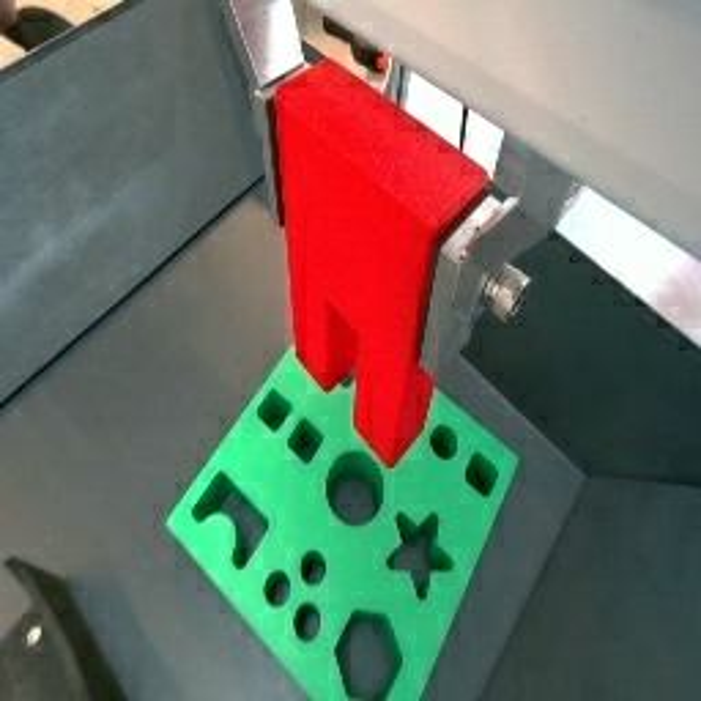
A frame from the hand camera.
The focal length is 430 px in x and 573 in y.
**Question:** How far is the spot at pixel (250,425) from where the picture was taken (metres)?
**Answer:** around 0.407 metres

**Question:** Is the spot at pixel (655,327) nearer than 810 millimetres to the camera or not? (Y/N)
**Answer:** Y

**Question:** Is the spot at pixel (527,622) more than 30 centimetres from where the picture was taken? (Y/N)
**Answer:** Y

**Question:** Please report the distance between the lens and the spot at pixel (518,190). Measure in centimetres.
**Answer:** around 9.4 centimetres

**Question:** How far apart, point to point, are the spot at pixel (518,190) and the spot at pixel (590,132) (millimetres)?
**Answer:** around 28 millimetres

